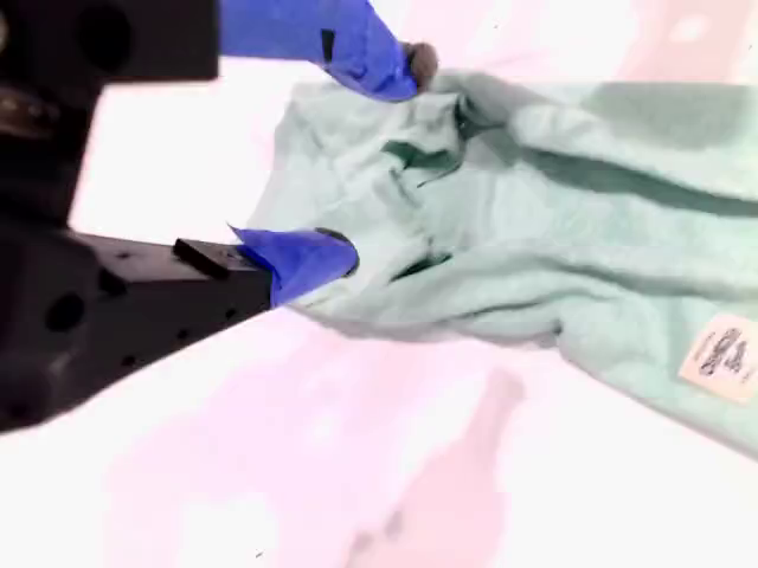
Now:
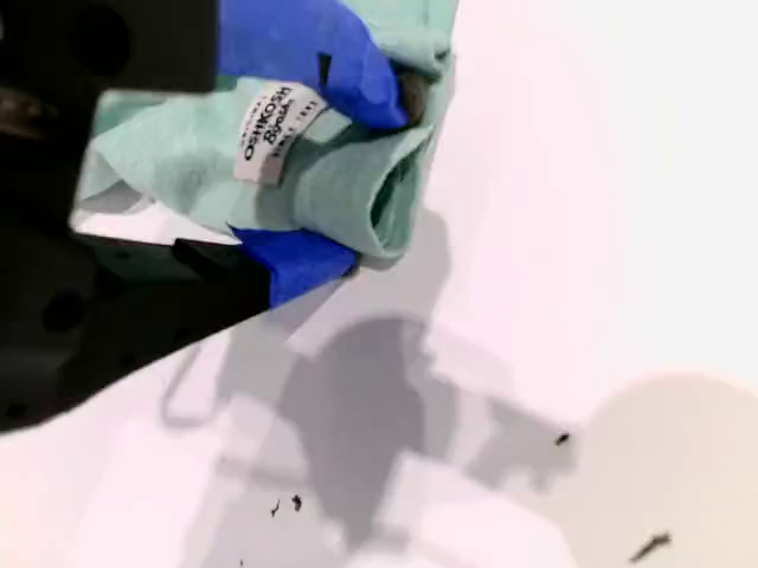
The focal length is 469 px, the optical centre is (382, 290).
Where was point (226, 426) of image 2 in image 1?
[630, 497]
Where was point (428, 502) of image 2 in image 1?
out of view
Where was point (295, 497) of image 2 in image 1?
out of view
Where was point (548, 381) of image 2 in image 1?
out of view
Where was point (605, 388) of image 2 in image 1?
out of view
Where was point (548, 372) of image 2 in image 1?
out of view
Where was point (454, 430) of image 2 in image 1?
out of view
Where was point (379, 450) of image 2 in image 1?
out of view
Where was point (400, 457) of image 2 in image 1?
out of view
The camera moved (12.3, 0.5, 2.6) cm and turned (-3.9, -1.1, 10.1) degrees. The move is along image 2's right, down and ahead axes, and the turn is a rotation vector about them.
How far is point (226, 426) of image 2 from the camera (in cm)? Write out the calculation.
In image 1: (630, 497)
Lens distortion: small
Corrected for the turn = (630, 497) rotated by (3.9, 1.1, -10.1) degrees = (665, 416)
Shift in x = 665 - 226 = 439 px
Pixels from centre = 665 - 382 = 283 px
Depth = (focal length * move right - pixels from centre * move ahead) / shift = (469 * 12.3 - 283 * 2.6) / 439 = (5768.7 - 735.8) / 439 = 5032.9 / 439 = 11.5 cm
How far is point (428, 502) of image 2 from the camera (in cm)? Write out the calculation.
In image 1: out of view, so can't triangulate
Estimated depth ~ 8.1 cm
